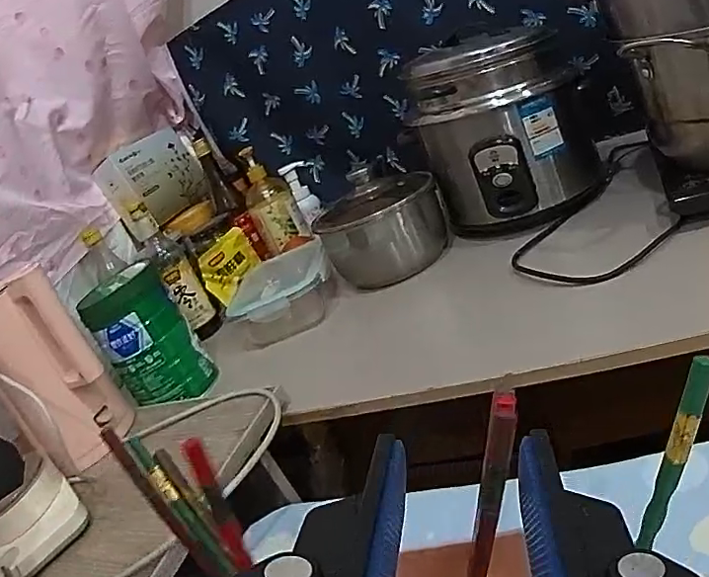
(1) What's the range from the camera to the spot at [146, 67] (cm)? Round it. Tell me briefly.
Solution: The camera is separated from the spot at [146, 67] by 109 cm.
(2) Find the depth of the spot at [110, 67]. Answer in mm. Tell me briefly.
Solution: The estimated depth of the spot at [110, 67] from the camera is 1017 mm.
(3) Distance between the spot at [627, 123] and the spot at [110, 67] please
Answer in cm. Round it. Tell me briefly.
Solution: Straight-line distance, the spot at [627, 123] to the spot at [110, 67]: 93 cm.
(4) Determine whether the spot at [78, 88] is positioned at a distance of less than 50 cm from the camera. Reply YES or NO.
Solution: NO
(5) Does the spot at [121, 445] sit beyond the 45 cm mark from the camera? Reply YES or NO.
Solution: NO
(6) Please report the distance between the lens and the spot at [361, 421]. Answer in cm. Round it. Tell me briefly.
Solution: The spot at [361, 421] lies at roughly 64 cm from the camera.
